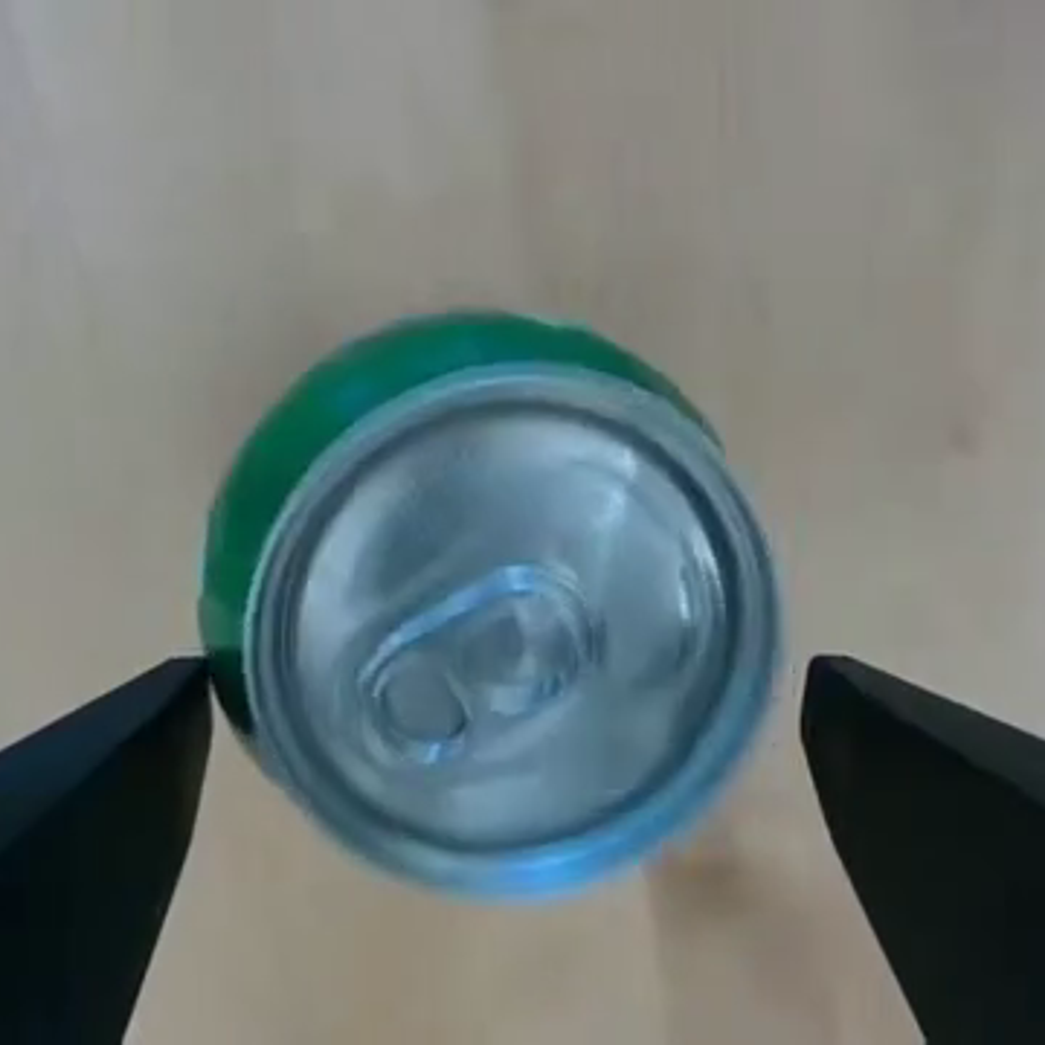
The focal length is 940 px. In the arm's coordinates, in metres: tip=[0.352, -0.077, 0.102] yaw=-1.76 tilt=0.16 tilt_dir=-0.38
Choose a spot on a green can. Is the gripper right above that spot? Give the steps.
Green can: at (489, 593)
Where the gripper would land: (496, 696)
Offset right in the picture ≈ -0.002 m
Offset up in the picture ≈ 0.015 m
Picture right, in the arm's axes = (cos(yaw), sin(yaw)) = (cos(-1.76), sin(-1.76)) = (-0.188, -0.982)
Picture up, in the arm's axes = (-sin(yaw), cos(yaw)) = (0.982, -0.188)
Move = offset right · picture right + offset up · picture up = -0.002 · (-0.188, -0.982) + 0.015 · (0.982, -0.188) = (0.015, -0.001) m
Goal = tip + move = (0.352, -0.077) + (0.015, -0.001) = (0.367, -0.078) m
Length of the move = √(0.015² + (-0.001)²) = 0.015 m
Lined up (within 0.02 m)? 0.015 < 0.02, so yes
